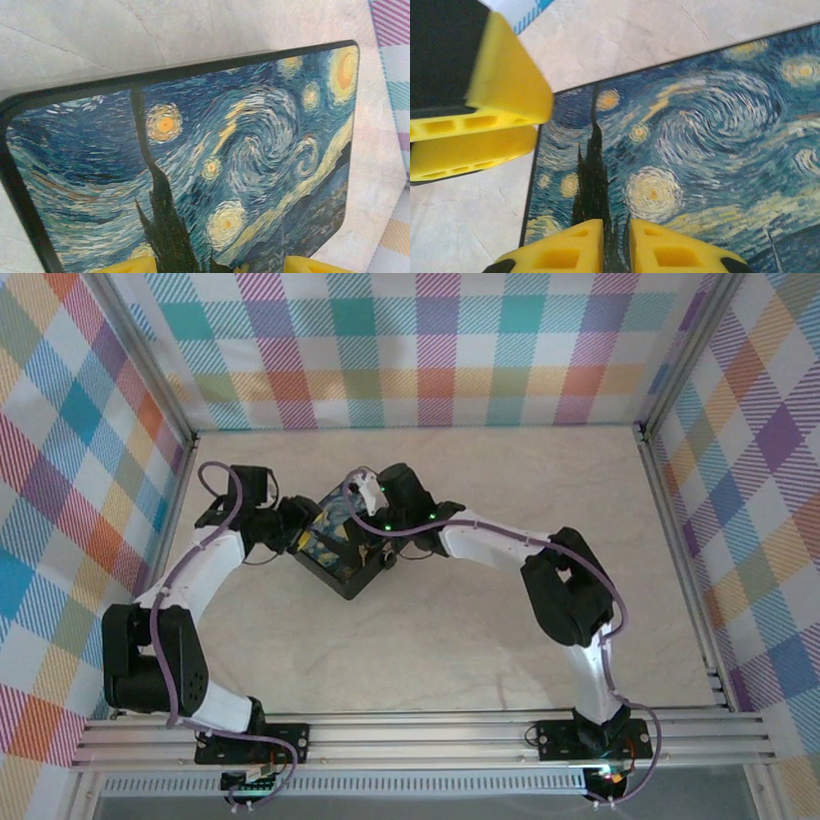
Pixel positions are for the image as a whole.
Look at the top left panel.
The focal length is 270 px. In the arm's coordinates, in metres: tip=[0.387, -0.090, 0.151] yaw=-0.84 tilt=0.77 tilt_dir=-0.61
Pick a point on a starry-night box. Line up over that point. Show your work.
Starry-night box: at (278, 138)
Going straight down, the gripper lands at: (149, 222)
Offset right in the picture ≈ 0.093 m
Offset up in the picture ≈ 0.027 m
Picture right, in the arm's axes = (cos(yaw), sin(yaw)) = (cos(-0.84), sin(-0.84)) = (0.667, -0.745)
Picture up, in the arm's axes = (-sin(yaw), cos(yaw)) = (0.745, 0.667)
Move = offset right × picture right + offset up × picture up = 0.093 × (0.667, -0.745) + 0.027 × (0.745, 0.667) = (0.082, -0.051) m
Target = tip + move = (0.387, -0.090) + (0.082, -0.051) = (0.469, -0.141) m
Distance to move = √(0.082² + (-0.051)²) = 0.097 m
Lined up already (within 0.02 m)? 0.097 ≥ 0.02, so no
